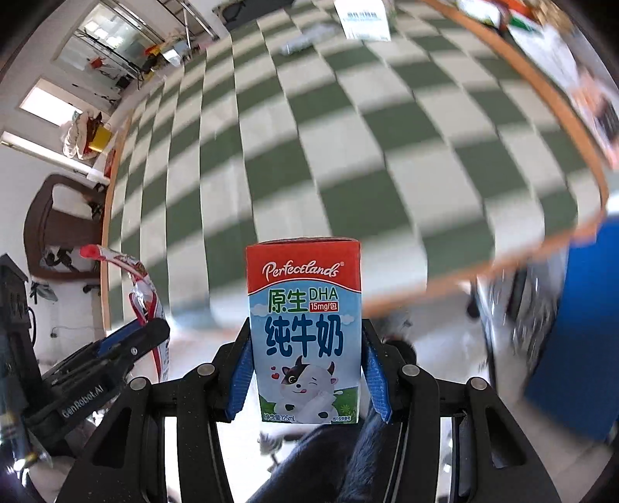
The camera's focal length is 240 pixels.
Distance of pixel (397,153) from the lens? around 200 millimetres
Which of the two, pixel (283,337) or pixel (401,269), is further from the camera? pixel (401,269)
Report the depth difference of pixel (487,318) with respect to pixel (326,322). around 294 millimetres
